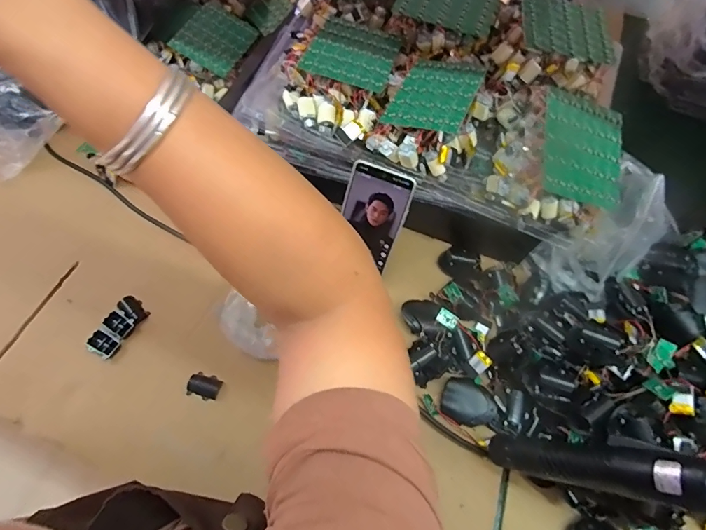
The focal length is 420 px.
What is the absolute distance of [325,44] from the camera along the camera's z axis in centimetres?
53.2

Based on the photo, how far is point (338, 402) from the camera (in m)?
0.21

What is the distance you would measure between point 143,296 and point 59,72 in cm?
41.4

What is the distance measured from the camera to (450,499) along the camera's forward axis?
0.45 metres

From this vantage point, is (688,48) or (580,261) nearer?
(580,261)

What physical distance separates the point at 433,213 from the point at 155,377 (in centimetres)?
44.8

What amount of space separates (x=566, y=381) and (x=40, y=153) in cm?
77.5

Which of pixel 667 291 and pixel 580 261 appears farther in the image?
pixel 580 261

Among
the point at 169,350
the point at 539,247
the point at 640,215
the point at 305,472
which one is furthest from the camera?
the point at 539,247

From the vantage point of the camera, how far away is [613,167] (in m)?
0.50

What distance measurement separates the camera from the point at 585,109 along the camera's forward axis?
19.60 inches

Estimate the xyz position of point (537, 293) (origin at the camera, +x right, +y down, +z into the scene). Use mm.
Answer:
(247, 38, 563)

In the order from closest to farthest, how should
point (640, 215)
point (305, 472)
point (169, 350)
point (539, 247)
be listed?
1. point (305, 472)
2. point (640, 215)
3. point (169, 350)
4. point (539, 247)

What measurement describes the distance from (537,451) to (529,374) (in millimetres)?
104

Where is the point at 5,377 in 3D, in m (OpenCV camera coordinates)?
(-0.400, 0.129, 0.469)

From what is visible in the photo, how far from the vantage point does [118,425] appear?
0.46 meters

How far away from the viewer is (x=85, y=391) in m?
0.47

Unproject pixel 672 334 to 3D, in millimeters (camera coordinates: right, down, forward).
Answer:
(376, 82, 500)

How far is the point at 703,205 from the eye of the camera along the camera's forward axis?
2.410 feet

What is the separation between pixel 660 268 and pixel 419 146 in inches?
14.53

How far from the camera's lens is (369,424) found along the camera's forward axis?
20.3 cm

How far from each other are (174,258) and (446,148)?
407 millimetres

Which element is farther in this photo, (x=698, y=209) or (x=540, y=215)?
(x=698, y=209)
